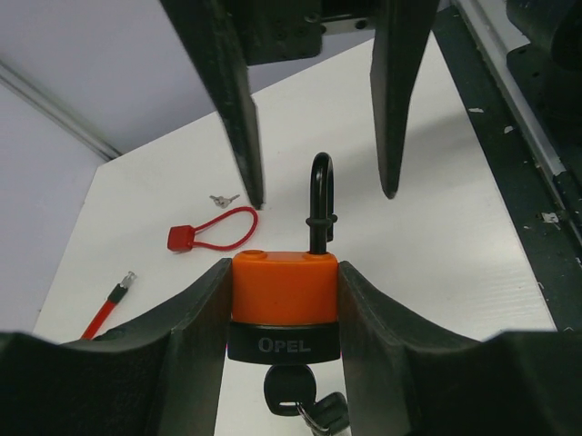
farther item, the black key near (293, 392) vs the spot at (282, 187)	the spot at (282, 187)
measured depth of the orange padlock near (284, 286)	13cm
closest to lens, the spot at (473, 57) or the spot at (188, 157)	the spot at (473, 57)
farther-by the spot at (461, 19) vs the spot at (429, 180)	12cm
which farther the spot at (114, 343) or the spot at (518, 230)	the spot at (518, 230)
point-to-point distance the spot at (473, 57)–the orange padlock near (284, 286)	45cm
